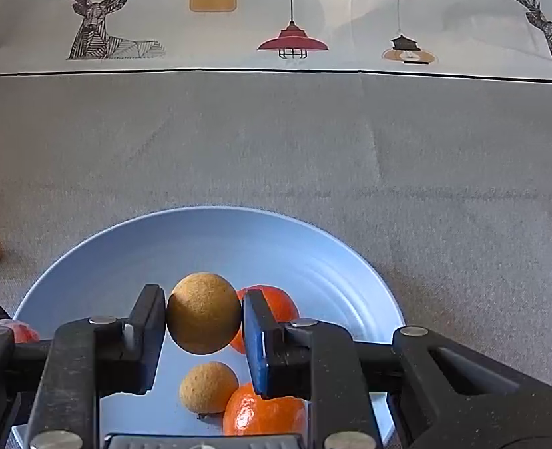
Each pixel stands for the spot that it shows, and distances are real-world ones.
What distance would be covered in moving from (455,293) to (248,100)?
27.5 cm

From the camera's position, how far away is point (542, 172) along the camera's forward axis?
1.247ft

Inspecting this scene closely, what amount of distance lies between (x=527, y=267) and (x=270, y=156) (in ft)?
0.70

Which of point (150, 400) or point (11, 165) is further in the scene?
point (11, 165)

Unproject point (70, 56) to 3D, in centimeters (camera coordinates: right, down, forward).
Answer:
(-24.9, -20.5, 54.9)

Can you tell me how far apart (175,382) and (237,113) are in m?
0.28

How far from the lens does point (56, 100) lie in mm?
471

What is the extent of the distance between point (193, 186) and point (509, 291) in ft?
0.77

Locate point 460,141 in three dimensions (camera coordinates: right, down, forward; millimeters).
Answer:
(163, -69, 412)

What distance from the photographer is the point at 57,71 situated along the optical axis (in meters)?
0.52

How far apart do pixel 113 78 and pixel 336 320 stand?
38.2 centimetres

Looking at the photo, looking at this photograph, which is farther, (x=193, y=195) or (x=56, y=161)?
(x=56, y=161)

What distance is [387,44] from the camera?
55.7 cm

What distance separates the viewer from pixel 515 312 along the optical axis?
274 mm

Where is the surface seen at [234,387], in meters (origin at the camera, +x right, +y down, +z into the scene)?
(-0.018, 0.074, 0.219)

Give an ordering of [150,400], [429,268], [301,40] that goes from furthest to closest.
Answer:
[301,40] → [429,268] → [150,400]

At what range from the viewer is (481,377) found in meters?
0.08

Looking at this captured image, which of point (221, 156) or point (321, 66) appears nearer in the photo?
point (221, 156)

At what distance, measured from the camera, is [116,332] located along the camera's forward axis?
106 mm

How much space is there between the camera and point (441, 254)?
12.33 inches

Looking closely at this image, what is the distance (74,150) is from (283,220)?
0.699 feet

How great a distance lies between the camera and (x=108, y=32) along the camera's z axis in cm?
56.7

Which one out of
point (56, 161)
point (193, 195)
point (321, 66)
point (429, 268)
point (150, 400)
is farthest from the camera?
point (321, 66)
